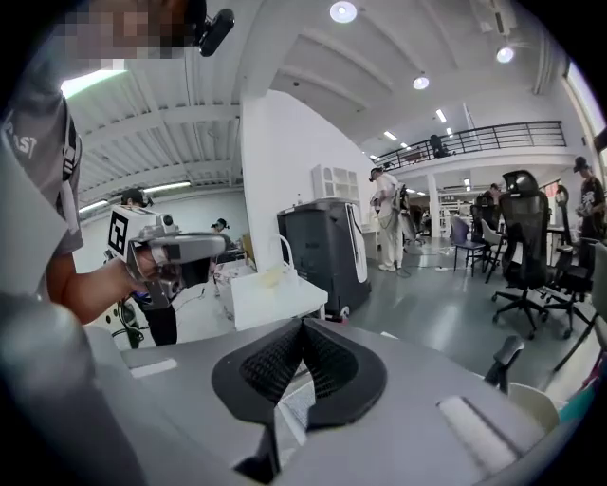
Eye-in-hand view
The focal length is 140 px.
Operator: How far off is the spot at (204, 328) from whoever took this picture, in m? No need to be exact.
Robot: 1.6 meters
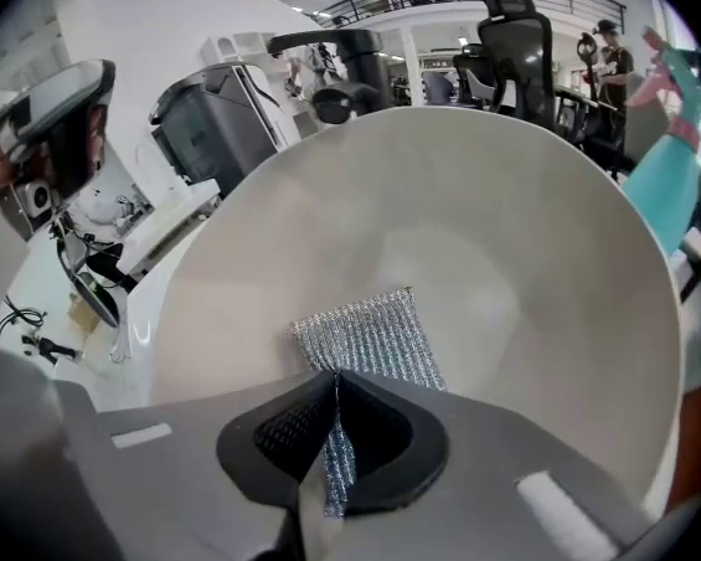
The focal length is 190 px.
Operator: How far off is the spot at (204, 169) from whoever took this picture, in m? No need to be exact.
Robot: 0.8 meters
